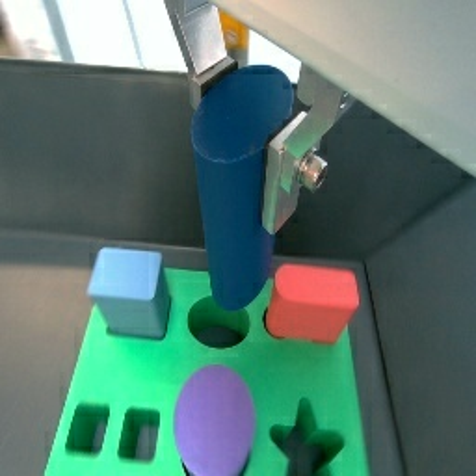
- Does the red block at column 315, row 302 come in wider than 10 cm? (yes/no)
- No
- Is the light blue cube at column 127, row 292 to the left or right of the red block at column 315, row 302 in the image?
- Left
